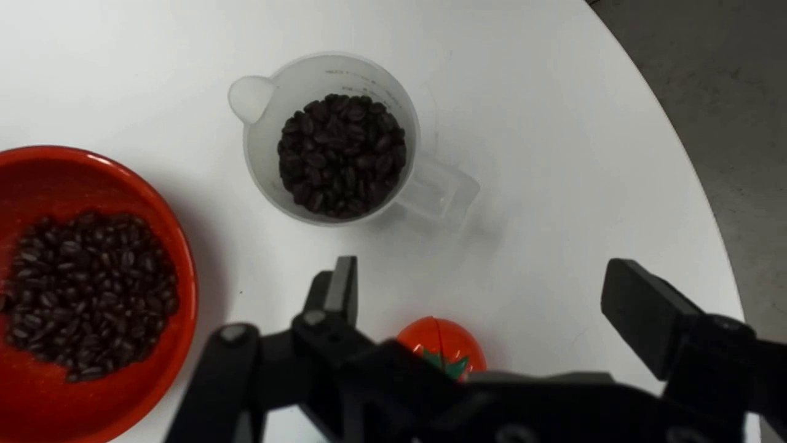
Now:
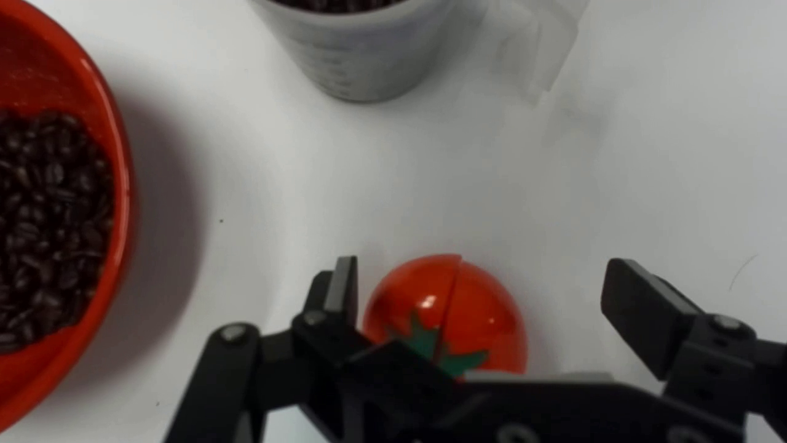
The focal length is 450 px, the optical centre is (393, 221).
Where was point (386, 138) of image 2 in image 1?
[356, 241]
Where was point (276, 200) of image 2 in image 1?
[280, 280]
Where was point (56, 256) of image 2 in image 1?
[128, 313]
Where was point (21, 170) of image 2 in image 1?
[104, 254]
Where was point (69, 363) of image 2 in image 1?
[157, 397]
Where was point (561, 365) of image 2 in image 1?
hidden
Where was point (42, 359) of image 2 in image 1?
[122, 385]
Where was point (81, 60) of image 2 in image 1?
[166, 211]
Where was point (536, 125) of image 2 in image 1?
[456, 239]
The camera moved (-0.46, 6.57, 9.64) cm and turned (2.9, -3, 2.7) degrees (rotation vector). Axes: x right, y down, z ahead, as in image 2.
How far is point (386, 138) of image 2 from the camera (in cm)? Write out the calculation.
Same point in image 1: (356, 241)
Lens distortion: small
Without the rotation = (356, 241) rotated by (-2.9, 3, -2.7) degrees = (381, 265)
Parallax in y = 265 - 138 = 127 px
Pixels from centre = 265 - 221 = 44 px
Depth = (focal length * move down - pixels from centre * move ahead) / parallax = (450 * 6.57 - 44 * 9.64) / 127 = (2956.5 - 424.16) / 127 = 2532.34 / 127 = 19.9 cm
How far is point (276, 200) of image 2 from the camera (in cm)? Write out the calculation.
Same point in image 1: (280, 280)
Lens distortion: small
Without the rotation = (280, 280) rotated by (-2.9, 3, -2.7) degrees = (307, 307)
Parallax in y = 307 - 200 = 107 px
Pixels from centre = 307 - 221 = 86 px
Depth = (focal length * move down - pixels from centre * move ahead) / parallax = (450 * 6.57 - 86 * 9.64) / 107 = (2956.5 - 829.04) / 107 = 2127.46 / 107 = 19.9 cm
